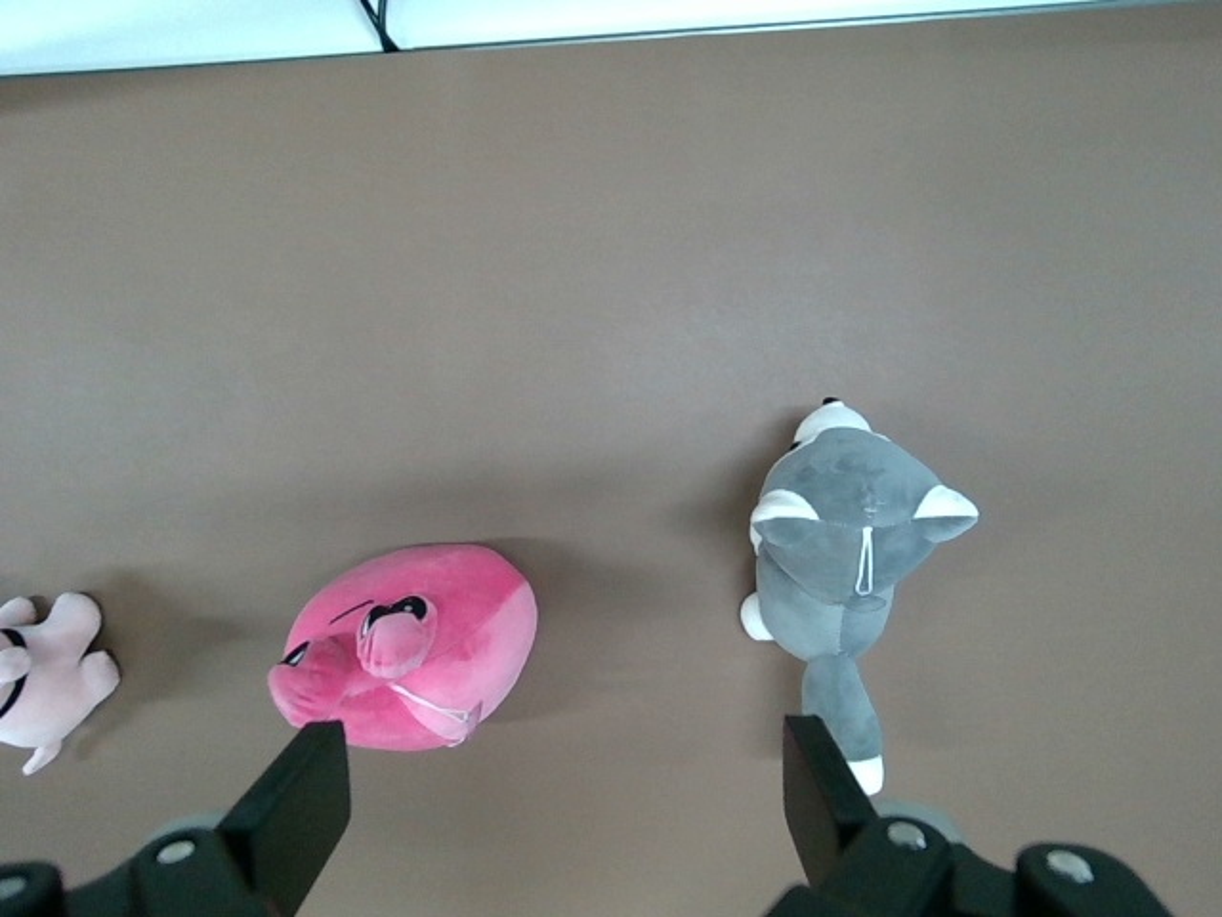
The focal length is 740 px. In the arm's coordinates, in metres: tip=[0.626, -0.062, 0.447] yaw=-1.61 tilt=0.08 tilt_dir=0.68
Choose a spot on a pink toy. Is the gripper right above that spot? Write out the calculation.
Pink toy: pixel (409, 648)
Going straight down, the gripper lands at: (627, 502)
Error right in the picture: about -0.125 m
Error up in the picture: about -0.065 m
Picture right, in the arm's axes = (cos(yaw), sin(yaw)) = (cos(-1.61), sin(-1.61)) = (-0.039, -0.999)
Picture up, in the arm's axes = (-sin(yaw), cos(yaw)) = (0.999, -0.039)
Move = error right * picture right + error up * picture up = -0.125 * (-0.039, -0.999) + (-0.065) * (0.999, -0.039) = (-0.060, 0.127) m
Target = tip + move = (0.626, -0.062) + (-0.060, 0.127) = (0.566, 0.065) m
Distance to move = sqrt((-0.060)^2 + 0.127^2) = 0.140 m
Lined up (within 0.02 m)? 0.140 >= 0.02, so no
